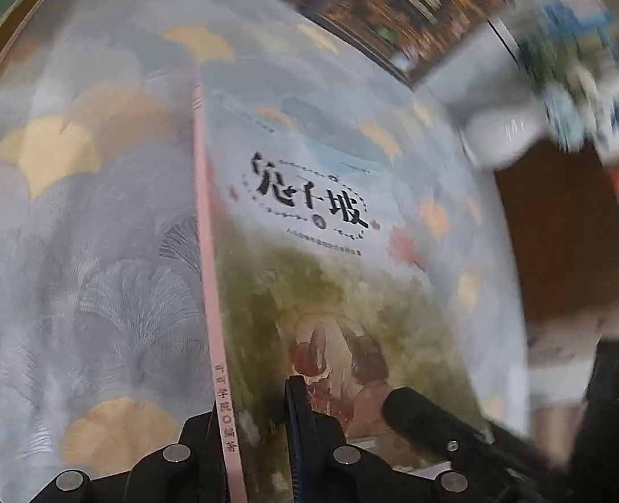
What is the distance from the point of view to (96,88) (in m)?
0.163

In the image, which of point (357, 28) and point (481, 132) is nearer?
point (357, 28)

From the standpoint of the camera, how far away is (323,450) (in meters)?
0.081

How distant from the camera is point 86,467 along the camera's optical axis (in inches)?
4.09

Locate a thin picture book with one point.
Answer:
[320, 259]

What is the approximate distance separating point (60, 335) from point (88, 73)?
0.155 m

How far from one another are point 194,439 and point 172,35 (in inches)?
10.48

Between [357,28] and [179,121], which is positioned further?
[357,28]

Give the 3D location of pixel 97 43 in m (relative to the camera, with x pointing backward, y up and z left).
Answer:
(-0.171, 0.146, 0.132)

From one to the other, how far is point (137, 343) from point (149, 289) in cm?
2.6

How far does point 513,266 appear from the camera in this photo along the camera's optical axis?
0.547 metres

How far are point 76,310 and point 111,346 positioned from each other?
0.90 inches

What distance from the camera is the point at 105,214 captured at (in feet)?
0.485

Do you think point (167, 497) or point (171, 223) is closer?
point (167, 497)

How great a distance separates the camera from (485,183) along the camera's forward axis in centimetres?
57.1

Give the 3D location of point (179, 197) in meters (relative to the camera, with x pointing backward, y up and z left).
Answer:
(-0.177, 0.031, 0.068)

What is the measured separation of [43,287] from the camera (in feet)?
0.389

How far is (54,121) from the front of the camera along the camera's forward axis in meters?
0.141
